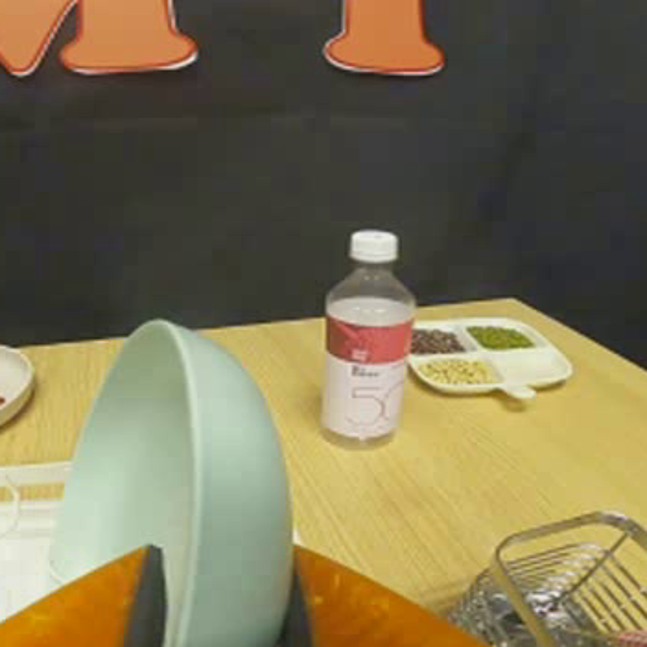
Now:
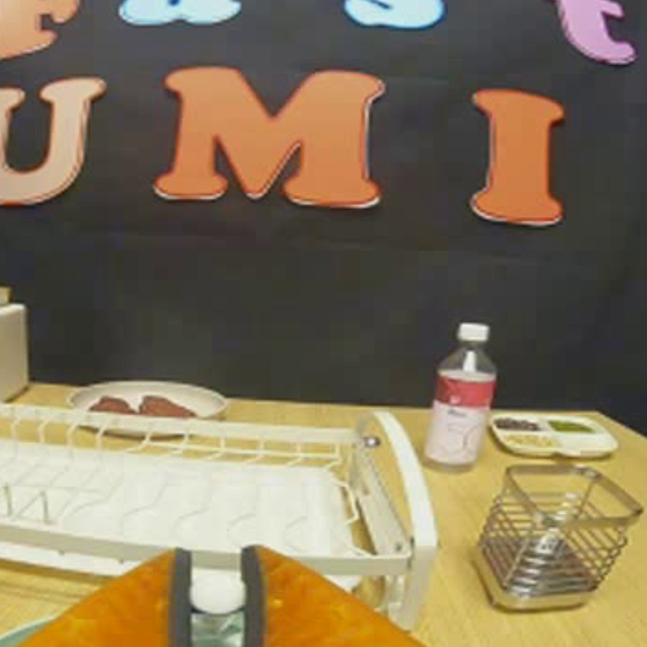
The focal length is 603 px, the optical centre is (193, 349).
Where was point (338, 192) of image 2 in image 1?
[137, 54]
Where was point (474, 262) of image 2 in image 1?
[335, 124]
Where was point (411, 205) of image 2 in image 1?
[242, 60]
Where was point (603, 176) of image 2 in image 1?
[488, 23]
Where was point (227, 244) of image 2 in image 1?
out of view
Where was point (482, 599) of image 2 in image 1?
out of view
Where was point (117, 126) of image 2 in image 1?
out of view
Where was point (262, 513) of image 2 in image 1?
hidden
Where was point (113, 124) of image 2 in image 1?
out of view
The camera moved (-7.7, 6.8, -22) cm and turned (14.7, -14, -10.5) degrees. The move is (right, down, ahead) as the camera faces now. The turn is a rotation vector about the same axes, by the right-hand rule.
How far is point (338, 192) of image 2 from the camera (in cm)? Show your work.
Match in image 1: (137, 54)
Lens distortion: too large to triangulate
Depth by eye ≈ 84.5 cm
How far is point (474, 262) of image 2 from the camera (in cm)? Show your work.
Match in image 1: (335, 124)
Lens distortion: too large to triangulate
Depth by eye ≈ 81.6 cm
